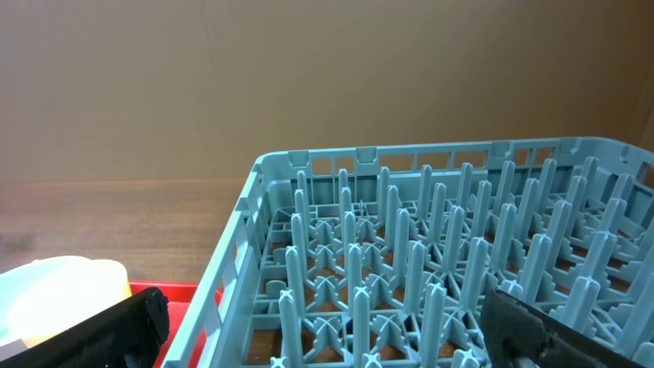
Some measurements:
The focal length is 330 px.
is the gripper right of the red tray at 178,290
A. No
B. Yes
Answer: B
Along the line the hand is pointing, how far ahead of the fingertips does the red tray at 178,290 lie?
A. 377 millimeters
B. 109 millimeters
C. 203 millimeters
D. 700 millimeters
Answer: C
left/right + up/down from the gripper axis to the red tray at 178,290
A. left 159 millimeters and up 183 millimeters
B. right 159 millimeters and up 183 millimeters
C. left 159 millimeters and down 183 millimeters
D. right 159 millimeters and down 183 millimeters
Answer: C
